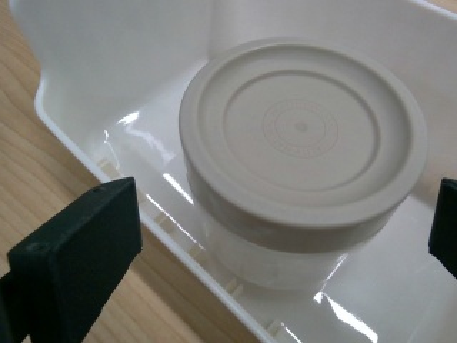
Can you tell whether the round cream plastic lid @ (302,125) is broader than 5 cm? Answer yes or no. Yes.
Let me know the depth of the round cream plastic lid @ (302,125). About 10.3 cm.
